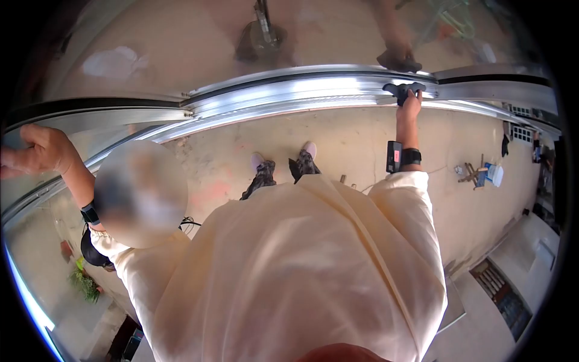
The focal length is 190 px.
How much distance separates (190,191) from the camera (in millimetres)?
1463

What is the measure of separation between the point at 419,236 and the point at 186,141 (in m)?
1.486

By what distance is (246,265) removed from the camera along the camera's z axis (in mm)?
209

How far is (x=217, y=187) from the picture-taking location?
1.454 metres

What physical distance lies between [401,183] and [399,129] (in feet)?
0.454

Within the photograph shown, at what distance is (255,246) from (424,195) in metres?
0.360

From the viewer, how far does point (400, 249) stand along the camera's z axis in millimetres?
204

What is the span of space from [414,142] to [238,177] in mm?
1264

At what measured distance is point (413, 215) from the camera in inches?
10.41

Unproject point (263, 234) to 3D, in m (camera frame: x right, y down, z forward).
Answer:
(-0.027, 0.070, 0.245)

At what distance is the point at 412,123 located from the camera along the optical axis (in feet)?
1.126

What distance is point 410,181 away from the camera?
12.45 inches

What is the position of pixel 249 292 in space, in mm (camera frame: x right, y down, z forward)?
(-37, 120, 176)

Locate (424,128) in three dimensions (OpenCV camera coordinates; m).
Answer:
(1.168, -0.451, 1.165)

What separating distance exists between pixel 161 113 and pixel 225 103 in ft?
0.759

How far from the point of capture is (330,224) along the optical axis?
249 mm

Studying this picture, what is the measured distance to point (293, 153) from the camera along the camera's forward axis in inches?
52.36
